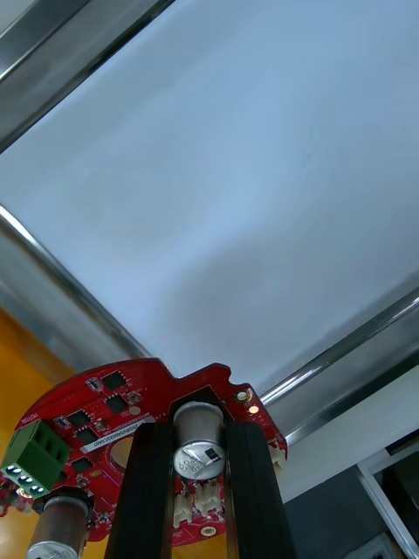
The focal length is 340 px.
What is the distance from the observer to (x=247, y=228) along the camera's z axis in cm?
19.5

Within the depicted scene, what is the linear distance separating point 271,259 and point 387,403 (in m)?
0.153

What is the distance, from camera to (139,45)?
0.161 m

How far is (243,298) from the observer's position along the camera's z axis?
0.688 feet

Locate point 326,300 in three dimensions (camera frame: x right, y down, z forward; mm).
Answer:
(79, 18, 216)

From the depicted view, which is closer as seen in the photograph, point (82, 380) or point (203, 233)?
point (82, 380)

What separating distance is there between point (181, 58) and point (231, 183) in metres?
0.065

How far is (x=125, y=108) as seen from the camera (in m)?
0.169

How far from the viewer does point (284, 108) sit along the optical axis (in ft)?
0.576

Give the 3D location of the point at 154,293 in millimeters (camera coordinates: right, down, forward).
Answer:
(-28, 13, 203)

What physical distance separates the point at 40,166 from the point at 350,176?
166mm

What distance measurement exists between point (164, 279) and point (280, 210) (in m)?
0.077

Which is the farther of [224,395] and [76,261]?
[76,261]

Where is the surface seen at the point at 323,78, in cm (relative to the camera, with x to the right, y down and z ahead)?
(6.2, -9.8, 17.2)

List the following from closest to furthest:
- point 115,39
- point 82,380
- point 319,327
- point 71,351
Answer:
point 82,380
point 115,39
point 71,351
point 319,327

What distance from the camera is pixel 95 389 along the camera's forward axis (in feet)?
0.367

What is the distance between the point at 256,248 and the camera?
200 mm

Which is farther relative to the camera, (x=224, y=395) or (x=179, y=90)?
(x=179, y=90)

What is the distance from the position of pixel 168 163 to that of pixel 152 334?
0.102 metres

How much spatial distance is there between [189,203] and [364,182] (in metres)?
0.099

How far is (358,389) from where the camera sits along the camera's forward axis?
0.682 ft

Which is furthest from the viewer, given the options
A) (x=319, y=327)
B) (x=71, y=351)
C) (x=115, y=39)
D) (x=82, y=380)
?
(x=319, y=327)

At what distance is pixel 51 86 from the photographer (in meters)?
0.158
